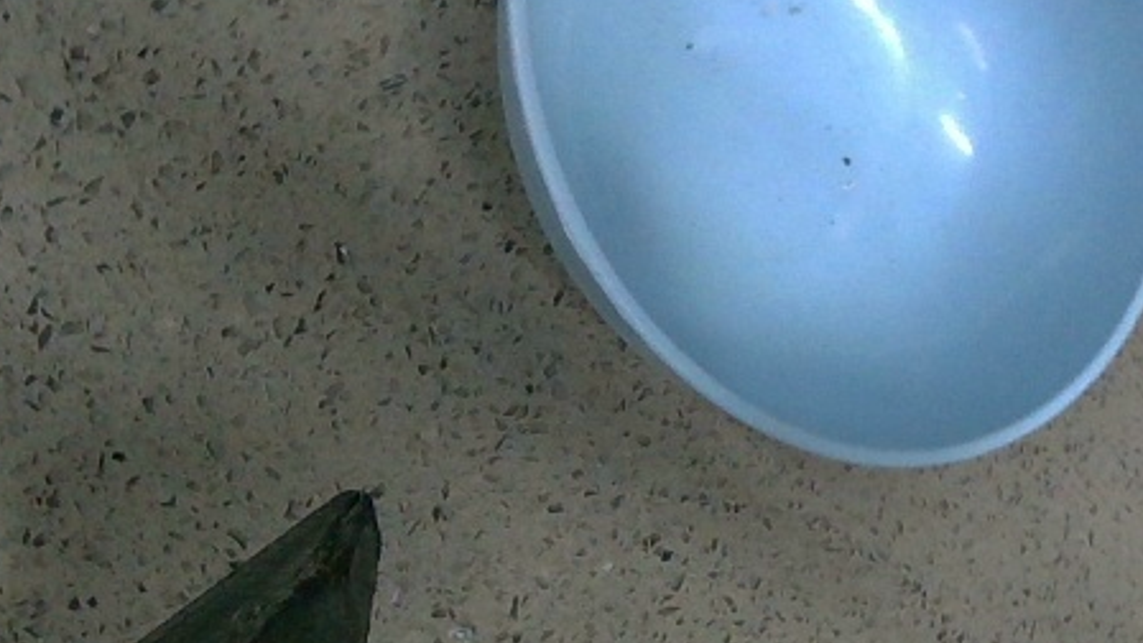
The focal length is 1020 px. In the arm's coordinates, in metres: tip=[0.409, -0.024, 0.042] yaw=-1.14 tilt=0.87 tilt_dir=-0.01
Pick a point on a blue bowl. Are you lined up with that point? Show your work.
Blue bowl: pixel (840, 52)
Where the gripper would land if it went straight down: (498, 557)
Error right in the image ~ 0.064 m
Error up in the image ~ 0.111 m
Image right, in the arm's axes = (cos(yaw), sin(yaw)) = (cos(-1.14), sin(-1.14)) = (0.418, -0.909)
Image up, in the arm's axes = (-sin(yaw), cos(yaw)) = (0.909, 0.418)
Move = error right * image right + error up * image up = 0.064 * (0.418, -0.909) + 0.111 * (0.909, 0.418) = (0.128, -0.012) m
New position = tip + move = (0.409, -0.024) + (0.128, -0.012) = (0.537, -0.036) m
Length of the move = sqrt(0.128**2 + (-0.012)**2) = 0.129 m
Lined up (within 0.02 m)? 0.129 >= 0.02, so no
